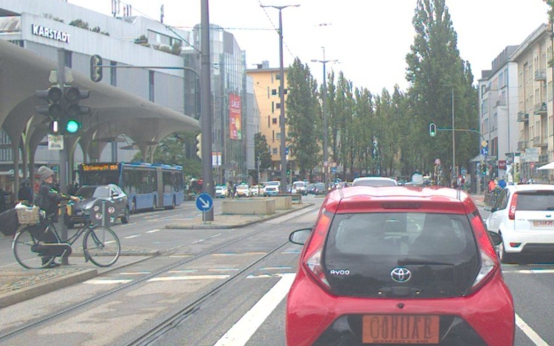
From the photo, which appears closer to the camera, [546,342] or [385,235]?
[385,235]

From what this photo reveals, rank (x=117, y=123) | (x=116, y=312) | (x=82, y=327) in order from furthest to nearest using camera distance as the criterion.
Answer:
(x=117, y=123), (x=116, y=312), (x=82, y=327)

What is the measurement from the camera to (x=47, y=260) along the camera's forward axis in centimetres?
1774

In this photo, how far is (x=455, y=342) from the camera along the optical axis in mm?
6344

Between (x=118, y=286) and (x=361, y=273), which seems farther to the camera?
(x=118, y=286)

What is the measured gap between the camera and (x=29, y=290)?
13310 millimetres

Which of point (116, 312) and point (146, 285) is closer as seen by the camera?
point (116, 312)

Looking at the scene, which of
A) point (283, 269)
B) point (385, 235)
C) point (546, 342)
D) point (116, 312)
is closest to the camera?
point (385, 235)

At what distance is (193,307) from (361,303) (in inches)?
223

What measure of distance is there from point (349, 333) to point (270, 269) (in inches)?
420

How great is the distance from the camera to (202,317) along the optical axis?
11117mm

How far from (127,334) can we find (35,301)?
3.73 metres

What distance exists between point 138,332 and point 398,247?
338 cm

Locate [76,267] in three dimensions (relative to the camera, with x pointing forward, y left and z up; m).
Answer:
(18.05, 3.55, -1.62)

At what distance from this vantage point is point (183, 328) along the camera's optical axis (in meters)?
10.4

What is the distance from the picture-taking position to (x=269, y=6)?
7526 cm

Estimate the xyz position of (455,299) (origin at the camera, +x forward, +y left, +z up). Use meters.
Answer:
(6.37, -1.18, -0.80)

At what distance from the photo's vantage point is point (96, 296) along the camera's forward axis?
1376 centimetres

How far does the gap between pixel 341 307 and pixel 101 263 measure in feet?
39.0

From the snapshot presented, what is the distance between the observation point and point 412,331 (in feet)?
21.0

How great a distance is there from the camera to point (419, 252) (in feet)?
21.2

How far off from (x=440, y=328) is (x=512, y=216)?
1177cm

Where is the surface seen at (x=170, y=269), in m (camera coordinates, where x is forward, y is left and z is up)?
(17.75, 1.87, -1.63)
